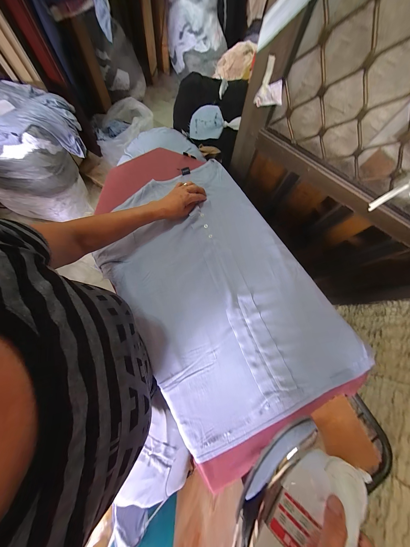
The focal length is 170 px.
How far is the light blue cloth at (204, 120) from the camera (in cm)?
74.6
